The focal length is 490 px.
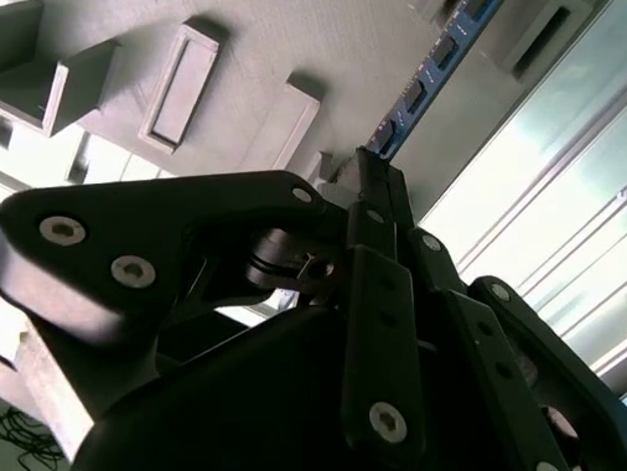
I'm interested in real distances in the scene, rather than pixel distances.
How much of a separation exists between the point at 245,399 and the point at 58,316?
0.094ft

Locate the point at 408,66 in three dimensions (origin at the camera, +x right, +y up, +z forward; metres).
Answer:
(0.041, 0.072, 0.205)

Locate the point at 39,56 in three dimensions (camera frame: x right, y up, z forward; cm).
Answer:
(-12.3, 8.0, 22.1)

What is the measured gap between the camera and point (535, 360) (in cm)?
10.4

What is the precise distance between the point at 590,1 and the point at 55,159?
26.0 centimetres

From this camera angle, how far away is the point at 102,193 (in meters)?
0.085

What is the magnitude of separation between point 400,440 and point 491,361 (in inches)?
1.11

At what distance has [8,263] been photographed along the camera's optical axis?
7.0cm

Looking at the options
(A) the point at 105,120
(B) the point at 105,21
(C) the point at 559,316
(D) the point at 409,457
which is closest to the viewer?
(D) the point at 409,457

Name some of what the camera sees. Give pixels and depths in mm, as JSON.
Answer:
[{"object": "tray", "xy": [254, 0], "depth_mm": 198}]

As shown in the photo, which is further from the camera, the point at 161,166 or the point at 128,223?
the point at 161,166

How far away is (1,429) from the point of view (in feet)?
5.569

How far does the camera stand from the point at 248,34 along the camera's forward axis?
0.205 metres

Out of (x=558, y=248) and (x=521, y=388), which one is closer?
(x=521, y=388)

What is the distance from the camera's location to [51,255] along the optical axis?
0.070 meters

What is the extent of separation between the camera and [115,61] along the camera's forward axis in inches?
8.60

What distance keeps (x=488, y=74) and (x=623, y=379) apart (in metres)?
0.220

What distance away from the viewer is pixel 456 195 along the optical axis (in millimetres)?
241
